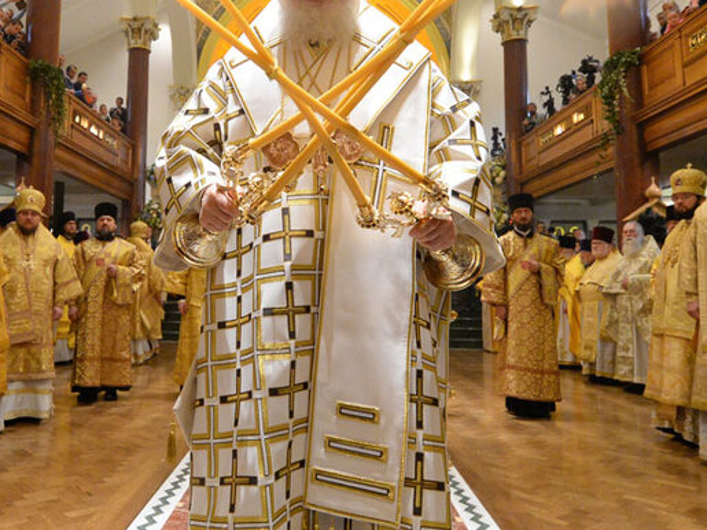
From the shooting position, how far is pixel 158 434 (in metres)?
5.92

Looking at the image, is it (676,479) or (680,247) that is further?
(680,247)

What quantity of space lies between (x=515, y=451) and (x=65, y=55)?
19018 mm

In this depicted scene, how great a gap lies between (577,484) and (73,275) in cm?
534

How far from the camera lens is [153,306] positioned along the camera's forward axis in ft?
37.2

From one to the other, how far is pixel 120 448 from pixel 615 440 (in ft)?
14.1

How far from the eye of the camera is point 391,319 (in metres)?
1.85

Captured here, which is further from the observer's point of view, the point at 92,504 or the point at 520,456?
the point at 520,456

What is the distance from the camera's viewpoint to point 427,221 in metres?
1.70

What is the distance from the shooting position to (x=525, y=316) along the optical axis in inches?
297

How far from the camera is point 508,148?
15.0 meters

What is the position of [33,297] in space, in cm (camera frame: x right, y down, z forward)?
(-318, 31, 643)

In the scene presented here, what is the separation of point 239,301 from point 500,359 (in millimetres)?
6670

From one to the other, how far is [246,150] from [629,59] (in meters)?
8.73

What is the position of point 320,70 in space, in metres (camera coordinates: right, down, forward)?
(-0.11, -0.62, 2.12)

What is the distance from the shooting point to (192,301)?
754cm

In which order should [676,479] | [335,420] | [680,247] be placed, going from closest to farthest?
[335,420] → [676,479] → [680,247]

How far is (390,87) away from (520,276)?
595 centimetres

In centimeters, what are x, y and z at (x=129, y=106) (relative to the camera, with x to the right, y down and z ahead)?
(-496, -351, 1423)

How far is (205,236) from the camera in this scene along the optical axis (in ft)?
6.19

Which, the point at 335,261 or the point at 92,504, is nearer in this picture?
the point at 335,261

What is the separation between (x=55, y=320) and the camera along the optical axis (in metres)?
7.04

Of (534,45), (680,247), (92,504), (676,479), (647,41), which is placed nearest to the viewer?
(92,504)
